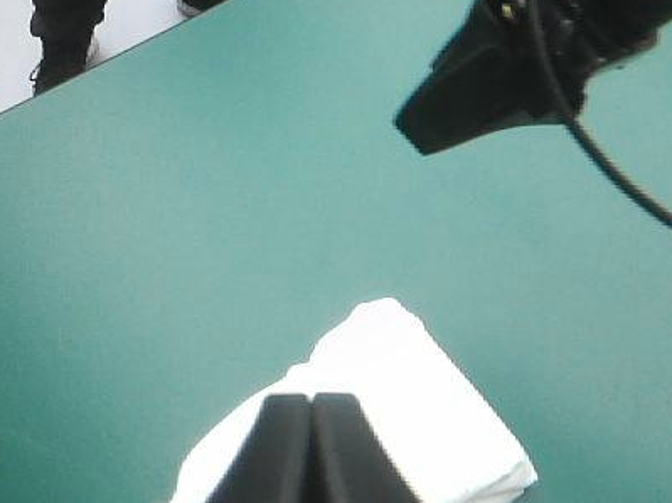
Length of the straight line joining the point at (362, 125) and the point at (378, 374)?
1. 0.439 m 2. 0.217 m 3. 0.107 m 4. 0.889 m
2.

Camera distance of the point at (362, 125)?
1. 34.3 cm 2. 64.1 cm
2.

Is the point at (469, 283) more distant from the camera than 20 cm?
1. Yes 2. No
1.

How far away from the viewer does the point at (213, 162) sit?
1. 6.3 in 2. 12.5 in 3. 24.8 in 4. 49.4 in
3.

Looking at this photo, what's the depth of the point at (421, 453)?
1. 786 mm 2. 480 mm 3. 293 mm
2.

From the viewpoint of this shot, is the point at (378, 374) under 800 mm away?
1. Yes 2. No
1.

